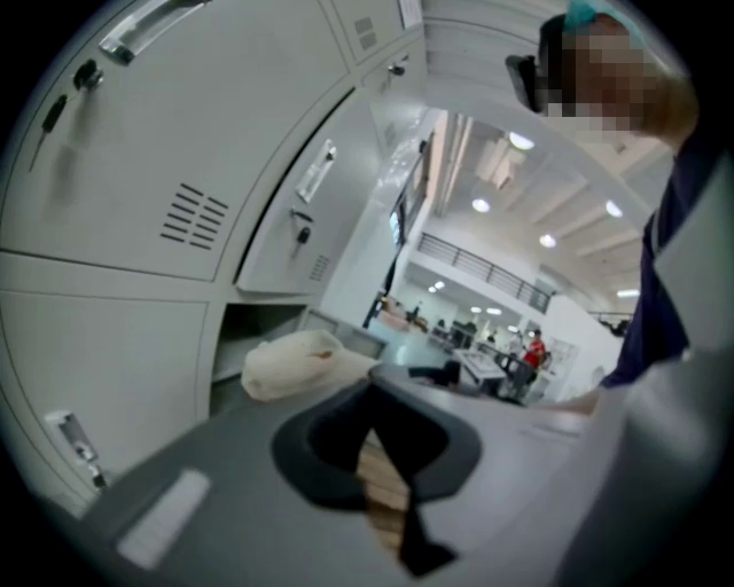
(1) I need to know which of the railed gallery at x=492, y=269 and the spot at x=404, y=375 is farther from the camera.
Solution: the railed gallery at x=492, y=269
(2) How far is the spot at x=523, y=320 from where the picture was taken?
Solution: 490.1 centimeters
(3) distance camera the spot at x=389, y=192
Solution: 83.9 centimeters
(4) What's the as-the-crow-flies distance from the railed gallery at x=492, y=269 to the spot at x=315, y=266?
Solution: 663.2 centimeters
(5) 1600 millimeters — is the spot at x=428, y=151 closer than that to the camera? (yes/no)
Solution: no
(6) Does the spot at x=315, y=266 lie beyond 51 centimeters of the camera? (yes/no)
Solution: no
